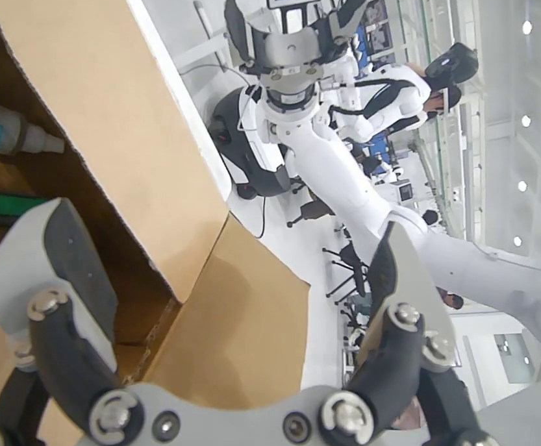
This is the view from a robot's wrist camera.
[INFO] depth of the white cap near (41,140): 26.6cm
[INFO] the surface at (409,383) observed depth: 7.3cm
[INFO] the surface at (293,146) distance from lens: 46.8cm
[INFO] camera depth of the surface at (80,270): 8.7cm
